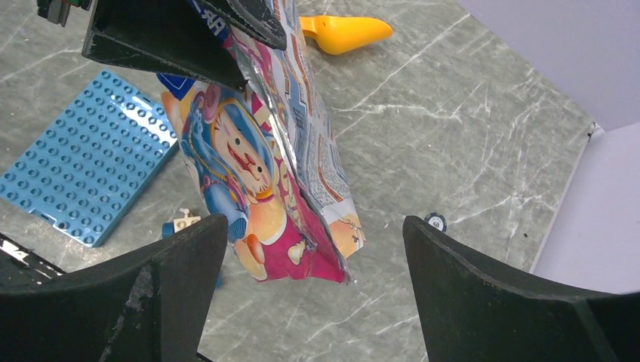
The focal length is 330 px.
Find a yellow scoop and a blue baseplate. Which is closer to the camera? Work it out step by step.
Yellow scoop: pixel (340, 34), depth ≈ 47.4 cm
Blue baseplate: pixel (76, 180), depth ≈ 39.2 cm
Comparison: 39.2 < 47.4
Closer: blue baseplate
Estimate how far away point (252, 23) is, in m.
0.156
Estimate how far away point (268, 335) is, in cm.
43.6
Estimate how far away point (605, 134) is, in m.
0.641
